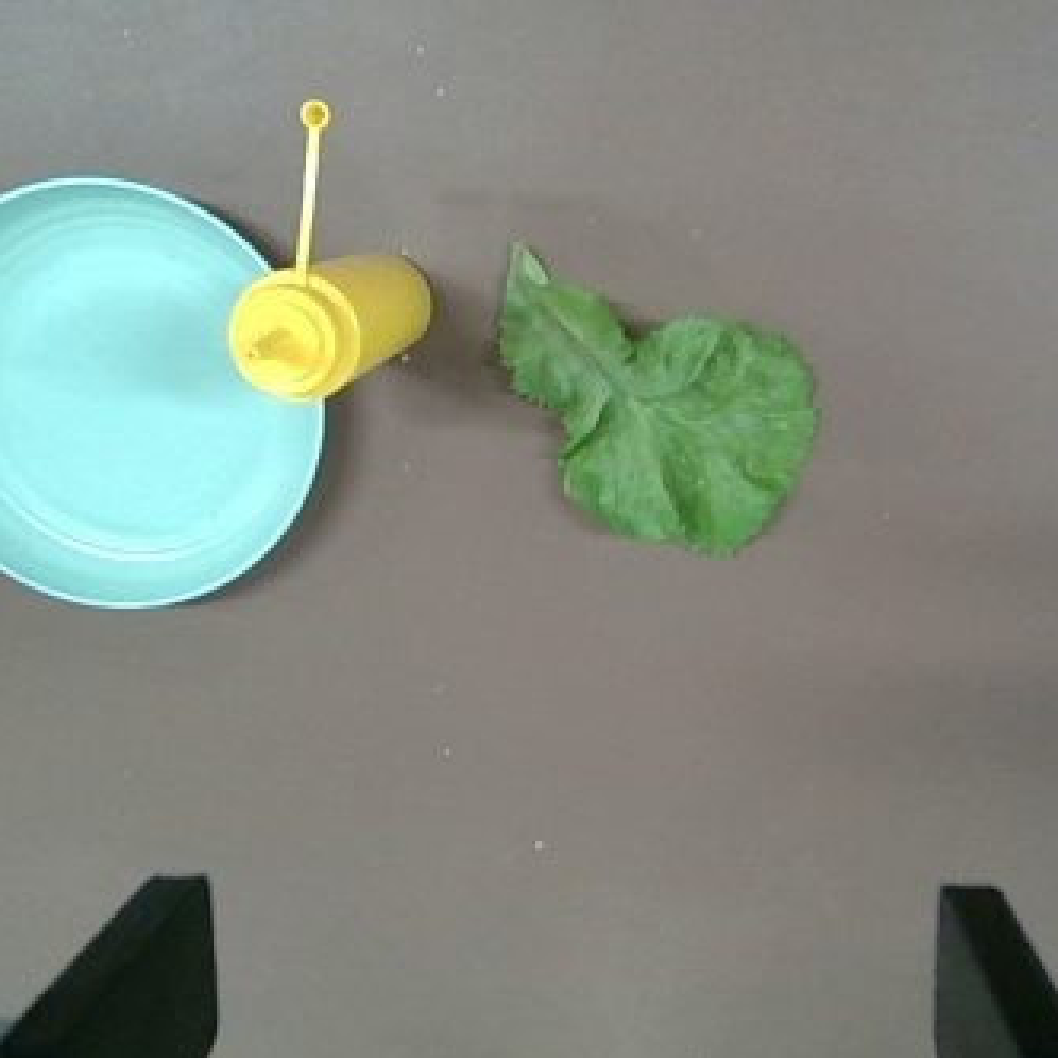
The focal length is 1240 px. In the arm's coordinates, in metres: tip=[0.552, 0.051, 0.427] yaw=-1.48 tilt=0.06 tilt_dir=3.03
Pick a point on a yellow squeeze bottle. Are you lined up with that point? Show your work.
Yellow squeeze bottle: at (310, 329)
Going straight down, the gripper lands at: (646, 436)
Gap right in the picture ≈ -0.112 m
Gap up in the picture ≈ 0.061 m
Picture right, in the arm's axes = (cos(yaw), sin(yaw)) = (cos(-1.48), sin(-1.48)) = (0.091, -0.996)
Picture up, in the arm's axes = (-sin(yaw), cos(yaw)) = (0.996, 0.091)
Move = gap right · picture right + gap up · picture up = -0.112 · (0.091, -0.996) + 0.061 · (0.996, 0.091) = (0.051, 0.117) m
Goal = tip + move = (0.552, 0.051) + (0.051, 0.117) = (0.603, 0.168) m
Length of the move = √(0.051² + 0.117²) = 0.128 m
Lined up (within 0.02 m)? 0.128 ≥ 0.02, so no
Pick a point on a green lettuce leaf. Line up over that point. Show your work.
Green lettuce leaf: at (693, 419)
Going straight down, the gripper lands at: (646, 436)
Gap right in the picture ≈ 0.022 m
Gap up in the picture ≈ 0.008 m
Picture right, in the arm's axes = (cos(yaw), sin(yaw)) = (cos(-1.48), sin(-1.48)) = (0.091, -0.996)
Picture up, in the arm's axes = (-sin(yaw), cos(yaw)) = (0.996, 0.091)
Move = gap right · picture right + gap up · picture up = 0.022 · (0.091, -0.996) + 0.008 · (0.996, 0.091) = (0.010, -0.021) m
Goal = tip + move = (0.552, 0.051) + (0.010, -0.021) = (0.562, 0.030) m
Length of the move = √(0.010² + (-0.021)²) = 0.023 m
Already lined up (within 0.02 m)? 0.023 ≥ 0.02, so no
